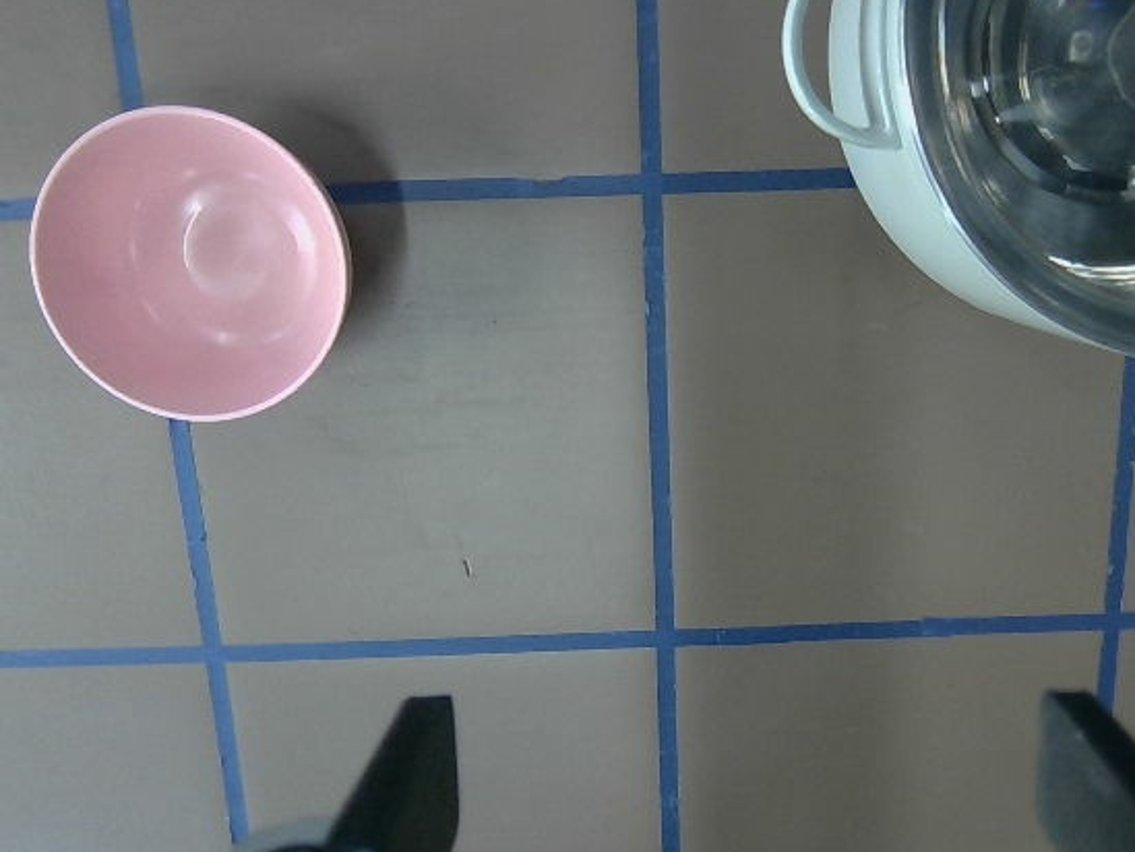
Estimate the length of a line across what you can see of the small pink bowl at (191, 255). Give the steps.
Actual size ~ 13.3 cm
Edge pixels: (72, 146), (304, 379)
Apparent size = sqrt((304 - 72)**2 + (379 - 146)**2) = 329 px
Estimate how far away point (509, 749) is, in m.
0.523
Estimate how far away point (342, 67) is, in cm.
44.3
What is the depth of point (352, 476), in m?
0.487
